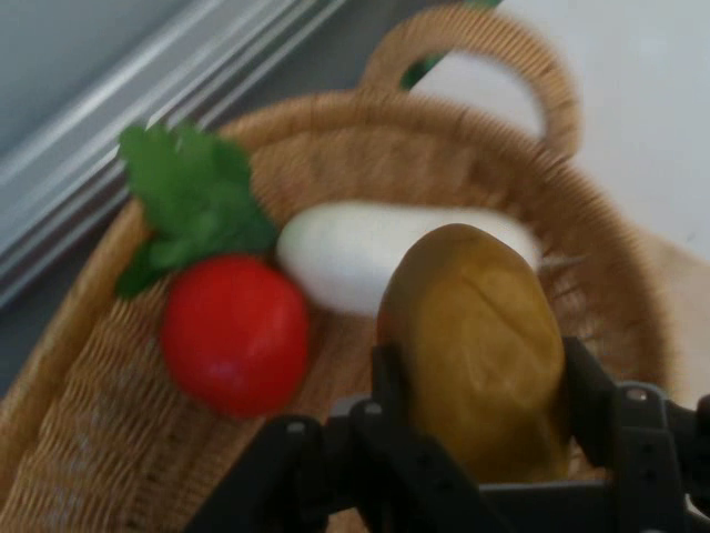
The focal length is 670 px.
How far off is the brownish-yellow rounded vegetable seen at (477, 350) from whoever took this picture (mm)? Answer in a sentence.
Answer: The estimated depth of the brownish-yellow rounded vegetable seen at (477, 350) from the camera is 158 millimeters.
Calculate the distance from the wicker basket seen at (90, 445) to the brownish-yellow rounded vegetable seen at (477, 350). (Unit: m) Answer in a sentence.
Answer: The distance of the wicker basket seen at (90, 445) from the brownish-yellow rounded vegetable seen at (477, 350) is about 0.207 meters.
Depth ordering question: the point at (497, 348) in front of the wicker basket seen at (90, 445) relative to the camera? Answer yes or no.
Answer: yes
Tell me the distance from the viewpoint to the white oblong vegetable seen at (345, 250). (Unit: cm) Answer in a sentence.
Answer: Relative to the camera, the white oblong vegetable seen at (345, 250) sits at a depth of 30.7 centimeters.
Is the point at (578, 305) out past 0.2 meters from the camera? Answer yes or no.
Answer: yes
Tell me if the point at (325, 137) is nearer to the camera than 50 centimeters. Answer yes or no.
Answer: yes
